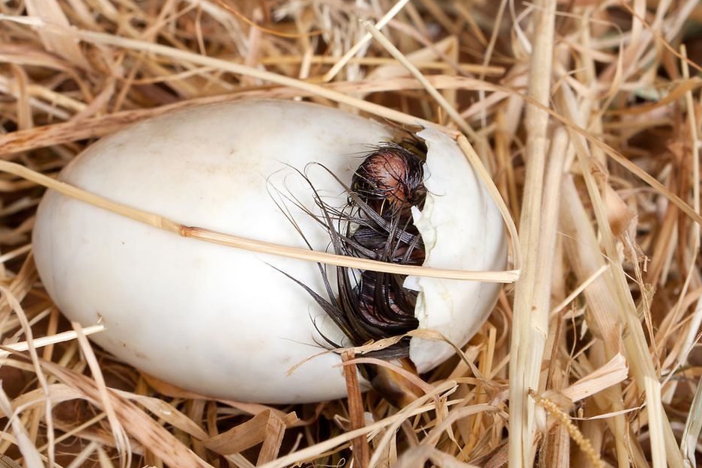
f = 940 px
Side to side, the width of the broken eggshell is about 0.04 m.
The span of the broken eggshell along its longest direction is 0.07 m.
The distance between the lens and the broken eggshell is 0.13 m.
